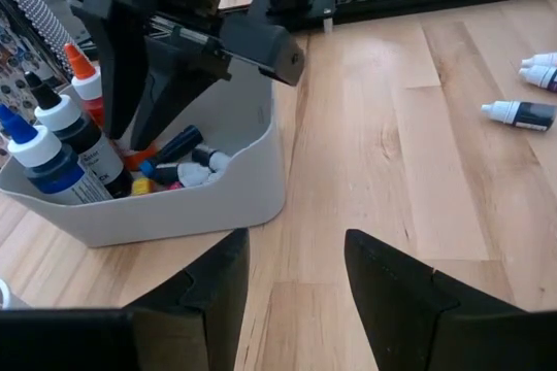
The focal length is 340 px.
Side offset from my fingertips to the grey plastic bin @ [239, 201]?
left by 1.2 inches

How far must the end effector move forward until its tips are level with the small bottle @ [526, 114]?
6.5 inches

How far to go forward till I'm level with the grey plastic bin @ [239, 201]?
4.5 inches

Find the gripper displacement, left-right and up-down in the camera view, that aligns it with the small bottle @ [526, 114].
right by 7.5 inches and up by 0.8 inches

